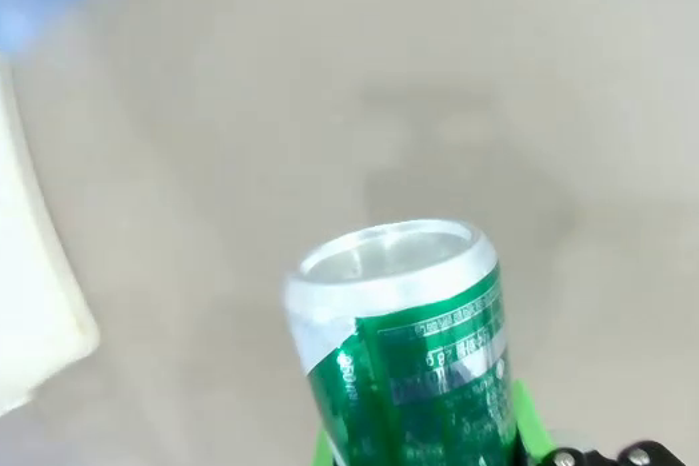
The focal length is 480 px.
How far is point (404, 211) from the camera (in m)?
0.289
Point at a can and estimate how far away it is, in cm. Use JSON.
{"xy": [394, 306], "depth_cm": 10.1}
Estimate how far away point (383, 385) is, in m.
0.104
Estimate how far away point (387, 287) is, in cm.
10.0
